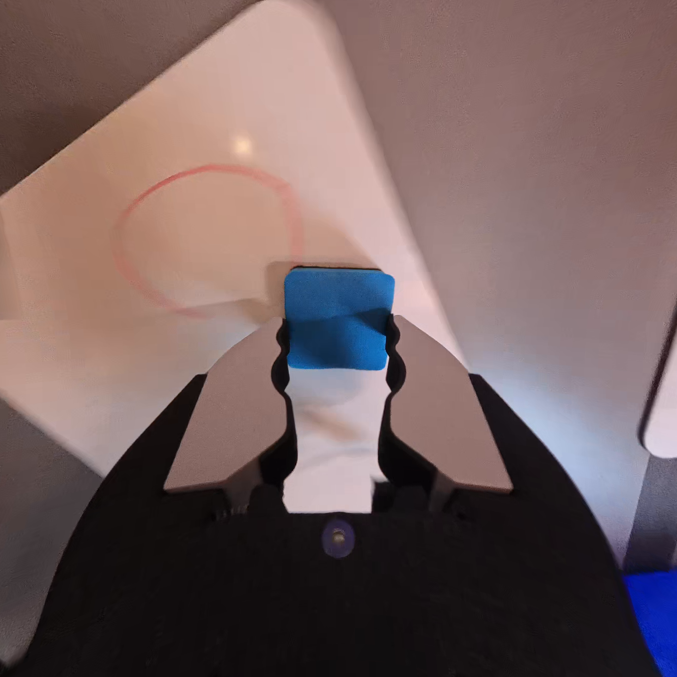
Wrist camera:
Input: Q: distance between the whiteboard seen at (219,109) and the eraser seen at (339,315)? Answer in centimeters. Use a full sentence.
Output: The whiteboard seen at (219,109) and the eraser seen at (339,315) are 9.9 cm apart.
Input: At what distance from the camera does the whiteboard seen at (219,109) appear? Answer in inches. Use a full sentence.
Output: The distance between the lens and the whiteboard seen at (219,109) is 4.7 in.
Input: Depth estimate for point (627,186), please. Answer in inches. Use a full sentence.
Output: Measured from the camera, point (627,186) is 5.6 in away.
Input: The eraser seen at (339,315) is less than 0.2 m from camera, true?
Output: Yes
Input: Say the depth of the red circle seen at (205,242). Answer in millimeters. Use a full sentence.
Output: The distance from the camera to the red circle seen at (205,242) is 137 mm.
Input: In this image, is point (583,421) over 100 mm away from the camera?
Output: Yes
